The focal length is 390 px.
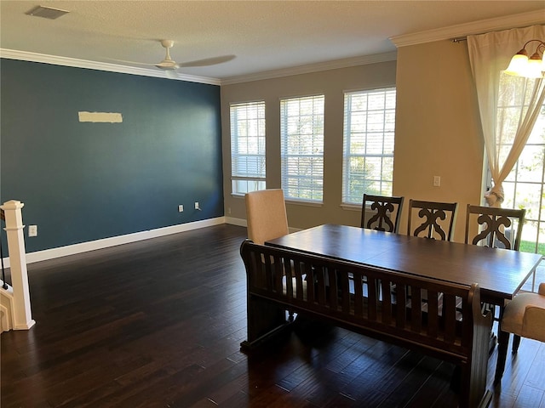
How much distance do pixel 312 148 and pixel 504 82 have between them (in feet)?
9.38

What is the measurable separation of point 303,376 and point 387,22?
3.13 m

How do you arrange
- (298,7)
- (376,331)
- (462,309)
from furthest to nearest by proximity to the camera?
1. (298,7)
2. (376,331)
3. (462,309)

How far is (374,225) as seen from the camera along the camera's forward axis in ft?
17.5

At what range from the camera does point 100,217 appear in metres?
5.60

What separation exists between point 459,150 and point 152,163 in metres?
4.41

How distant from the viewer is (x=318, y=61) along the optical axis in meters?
5.46

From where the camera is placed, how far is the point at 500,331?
240 centimetres

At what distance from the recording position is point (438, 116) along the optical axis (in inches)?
159

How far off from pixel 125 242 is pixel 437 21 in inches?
195

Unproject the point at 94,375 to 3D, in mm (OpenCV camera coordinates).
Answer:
(-1161, 1122, 2533)

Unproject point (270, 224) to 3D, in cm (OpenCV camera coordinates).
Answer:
(-2, 19, 353)

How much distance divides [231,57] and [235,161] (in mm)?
2958

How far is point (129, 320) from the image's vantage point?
3.33 metres

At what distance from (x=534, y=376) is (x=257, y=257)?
193 centimetres

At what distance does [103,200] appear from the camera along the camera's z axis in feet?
18.4

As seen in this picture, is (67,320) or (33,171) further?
(33,171)

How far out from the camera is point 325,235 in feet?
10.6

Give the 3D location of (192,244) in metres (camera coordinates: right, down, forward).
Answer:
(-1.19, 0.60, 5.79)

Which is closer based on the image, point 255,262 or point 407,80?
point 255,262

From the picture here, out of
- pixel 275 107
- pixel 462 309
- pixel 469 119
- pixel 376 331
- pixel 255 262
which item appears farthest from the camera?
pixel 275 107

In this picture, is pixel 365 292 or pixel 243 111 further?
pixel 243 111

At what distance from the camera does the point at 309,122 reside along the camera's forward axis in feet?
19.4
